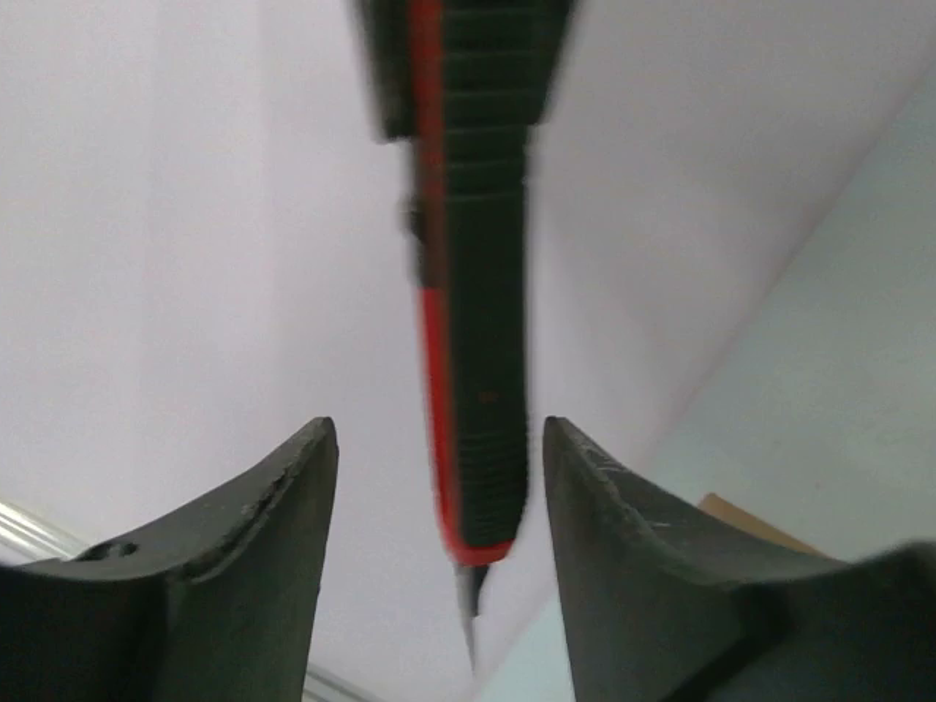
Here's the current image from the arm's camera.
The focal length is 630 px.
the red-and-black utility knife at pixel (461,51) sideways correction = right 0.004 metres
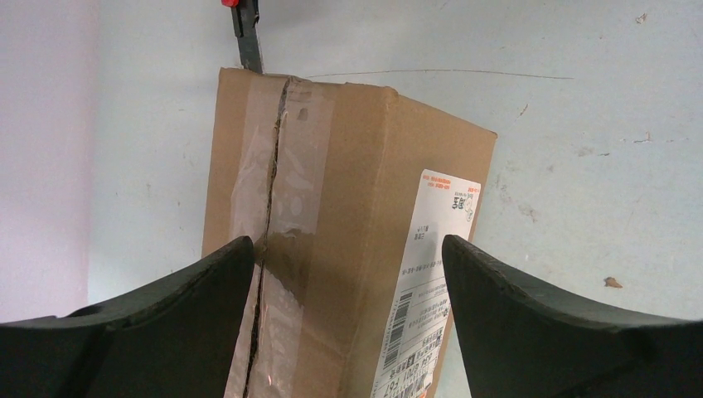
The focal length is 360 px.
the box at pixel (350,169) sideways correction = right 0.001 metres
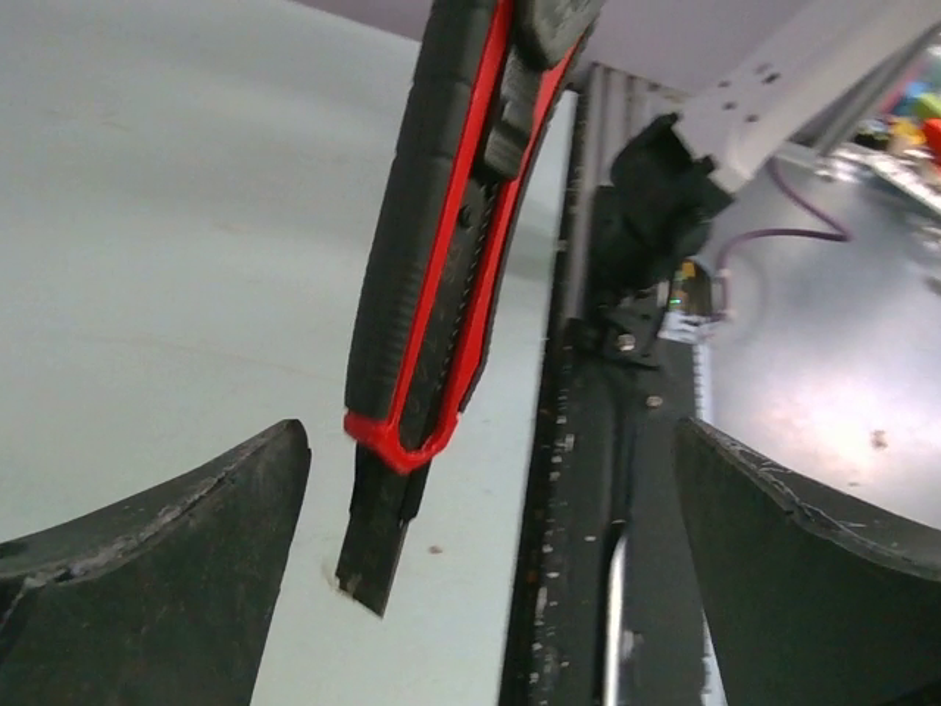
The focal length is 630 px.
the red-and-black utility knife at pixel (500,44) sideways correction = right 0.003 metres
